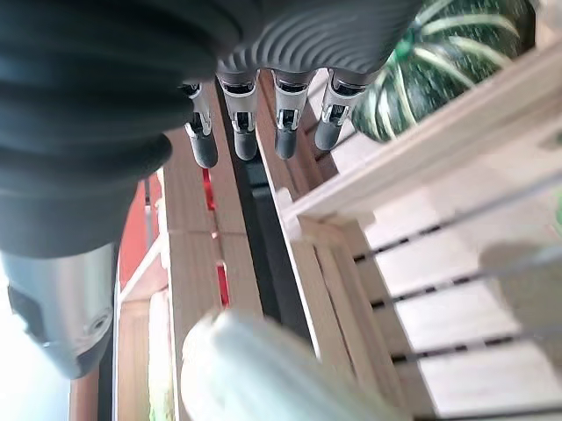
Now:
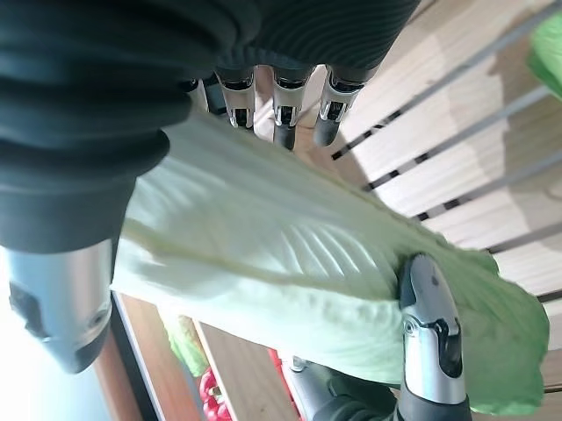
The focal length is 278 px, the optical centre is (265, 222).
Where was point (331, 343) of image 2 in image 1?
out of view
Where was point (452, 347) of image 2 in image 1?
out of view
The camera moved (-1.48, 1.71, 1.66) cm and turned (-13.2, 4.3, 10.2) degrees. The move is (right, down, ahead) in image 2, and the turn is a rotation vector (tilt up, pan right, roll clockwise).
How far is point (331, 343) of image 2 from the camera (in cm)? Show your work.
Match in image 1: out of view, so can't triangulate
Depth by eye ≈ 12.7 cm
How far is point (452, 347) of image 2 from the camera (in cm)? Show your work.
Match in image 1: out of view, so can't triangulate
Depth by eye ≈ 9.1 cm
